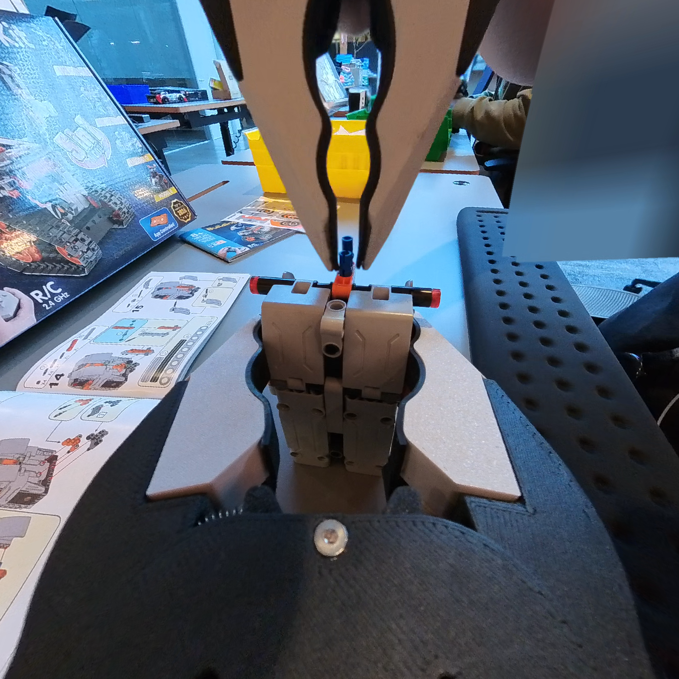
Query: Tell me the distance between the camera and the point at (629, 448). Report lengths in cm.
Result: Approximately 15.8 cm.
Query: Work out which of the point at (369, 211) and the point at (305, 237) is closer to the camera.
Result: The point at (369, 211).
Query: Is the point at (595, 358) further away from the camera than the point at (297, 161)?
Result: Yes.
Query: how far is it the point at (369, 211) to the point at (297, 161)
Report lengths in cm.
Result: Approximately 2.8 cm.
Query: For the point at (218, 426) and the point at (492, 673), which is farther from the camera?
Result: The point at (218, 426).
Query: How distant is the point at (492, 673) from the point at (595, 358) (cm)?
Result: Approximately 23.9 cm.
